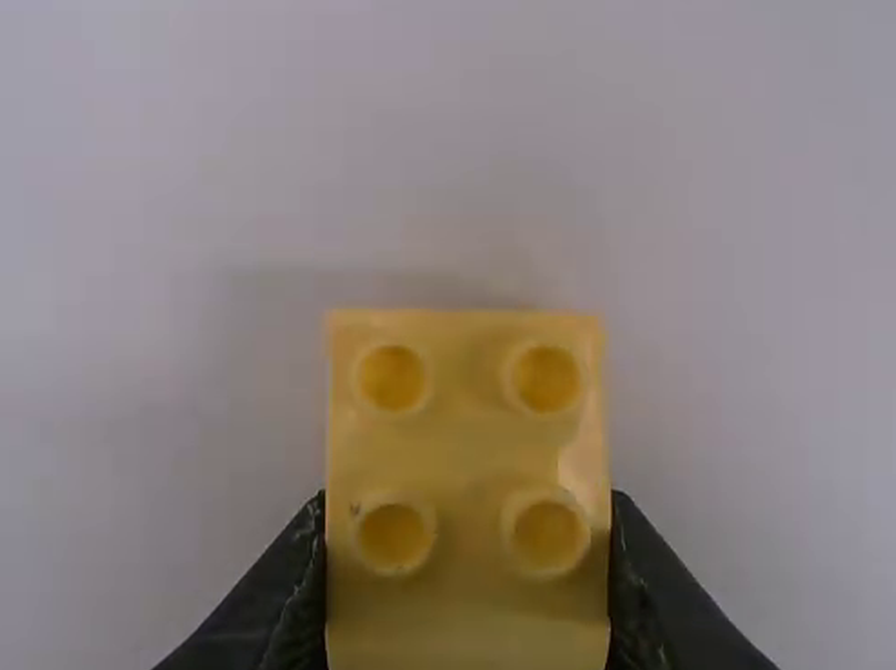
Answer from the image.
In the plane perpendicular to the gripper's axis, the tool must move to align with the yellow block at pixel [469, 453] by 0.2 cm to the right and 2.1 cm up.
